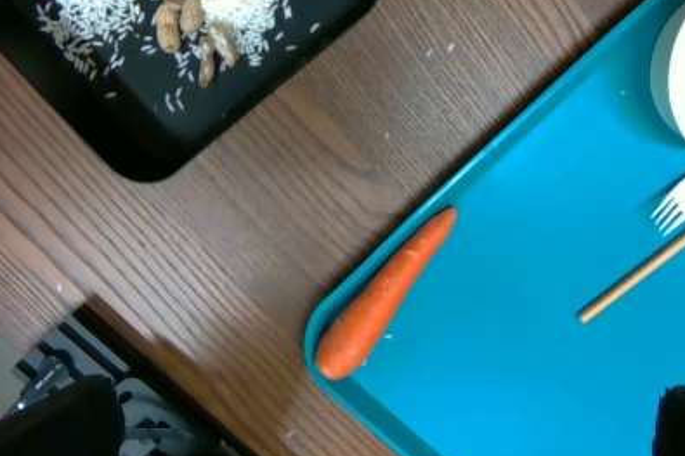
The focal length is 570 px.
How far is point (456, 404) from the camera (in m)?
0.407
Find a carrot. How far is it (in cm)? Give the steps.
Position in the image: (351, 337)
Edge pixels: (325, 374), (442, 211)
Apparent span = sqrt((442 - 325)^2 + (374 - 211)^2) = 201 px
Physical span: about 13.0 cm
Distance = focal length * physical span / apparent span = 570 * 13.0 / 201 = 36.9 cm
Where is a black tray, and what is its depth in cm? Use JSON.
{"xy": [148, 137], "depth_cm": 34.3}
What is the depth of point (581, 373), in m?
0.407
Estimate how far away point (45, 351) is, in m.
0.366
